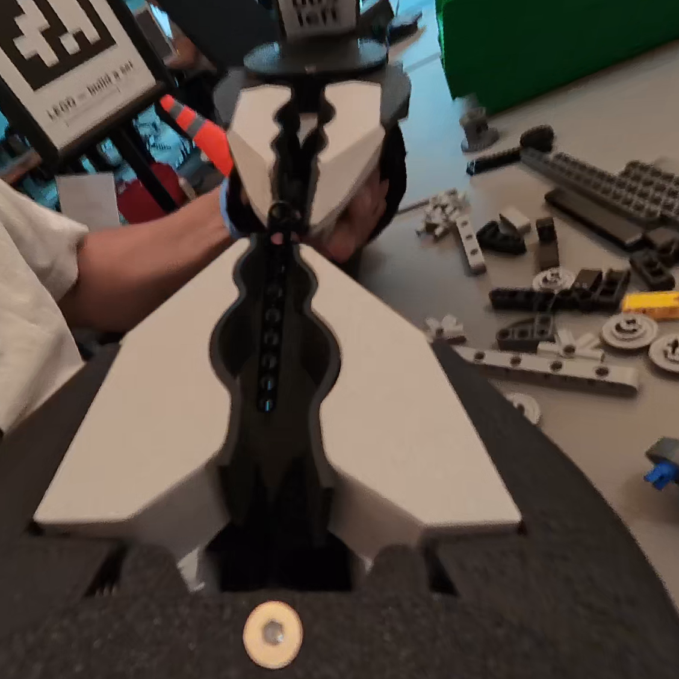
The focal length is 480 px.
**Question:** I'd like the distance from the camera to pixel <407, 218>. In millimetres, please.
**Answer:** It's about 359 mm away.

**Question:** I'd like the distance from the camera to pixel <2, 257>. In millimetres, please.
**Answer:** It's about 344 mm away.

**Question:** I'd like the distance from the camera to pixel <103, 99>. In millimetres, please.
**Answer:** It's about 609 mm away.

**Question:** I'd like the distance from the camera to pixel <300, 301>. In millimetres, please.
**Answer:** It's about 129 mm away.

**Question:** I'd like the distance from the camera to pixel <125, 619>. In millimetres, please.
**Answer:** It's about 51 mm away.

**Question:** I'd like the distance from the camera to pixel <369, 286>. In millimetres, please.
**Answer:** It's about 320 mm away.

